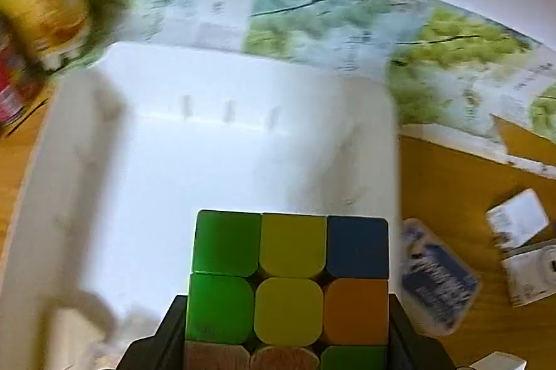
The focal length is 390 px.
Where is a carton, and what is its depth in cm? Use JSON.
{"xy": [43, 4], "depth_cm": 24.8}
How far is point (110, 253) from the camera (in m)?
0.28
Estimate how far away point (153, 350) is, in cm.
8.5
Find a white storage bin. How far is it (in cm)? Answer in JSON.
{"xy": [169, 162], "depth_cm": 31.5}
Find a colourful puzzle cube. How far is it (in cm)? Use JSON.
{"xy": [288, 313], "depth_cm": 9.5}
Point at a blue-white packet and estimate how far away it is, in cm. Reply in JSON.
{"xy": [439, 287], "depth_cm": 28.2}
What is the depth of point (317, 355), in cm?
9.3
